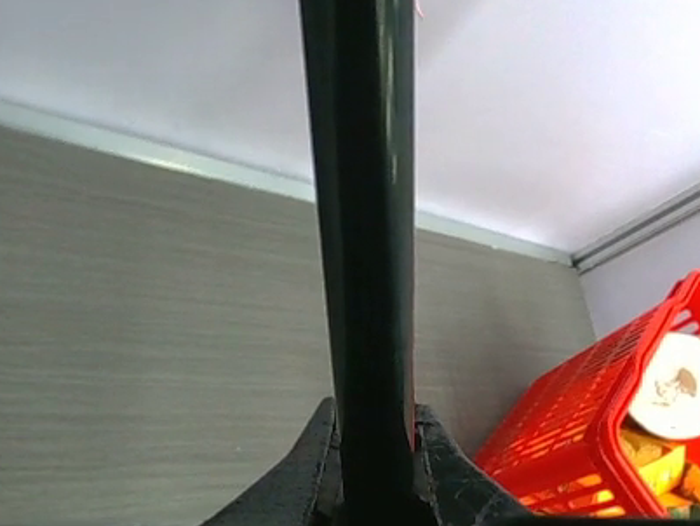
Input: The basket at 582,429 is how far from the camera, in centimetres?
Output: 51.2
Input: Tell me if the surface at 338,114 is farther away than the surface at 51,269.
Output: no
Input: What's the camera's distance to the thin black shaft at 366,255, in centimetres?
Output: 7.3
Input: Which has the lower depth value, the surface at 272,277 or the surface at 345,222?
Output: surface at 345,222
Input: As seen in the photo, which lies farther from the camera: the surface at 375,35 or the surface at 639,424?
Output: surface at 639,424
Input: How distant is the surface at 345,222 from the thin black shaft at 366,255, in centimetres?
Output: 0.4
Input: Compute the depth of the surface at 361,248 in camera coordinates. Report lengths in centimetres.
Output: 7.3
